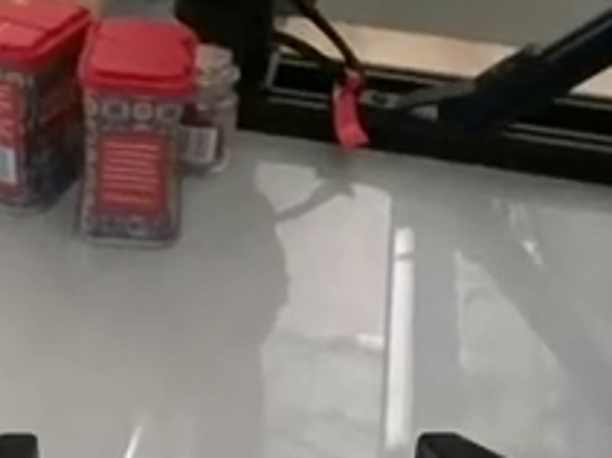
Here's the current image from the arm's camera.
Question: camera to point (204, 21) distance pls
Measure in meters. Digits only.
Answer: 0.497

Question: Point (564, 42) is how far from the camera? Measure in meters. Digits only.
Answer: 0.501

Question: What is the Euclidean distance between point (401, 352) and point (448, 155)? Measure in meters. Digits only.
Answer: 0.168

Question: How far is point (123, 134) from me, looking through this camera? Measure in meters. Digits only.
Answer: 0.391

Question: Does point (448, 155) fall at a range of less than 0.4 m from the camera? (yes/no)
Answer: no

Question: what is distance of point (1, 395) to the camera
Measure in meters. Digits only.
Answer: 0.326

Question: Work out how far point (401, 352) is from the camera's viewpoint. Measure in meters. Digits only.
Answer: 0.387

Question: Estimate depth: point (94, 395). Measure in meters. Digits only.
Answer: 0.335

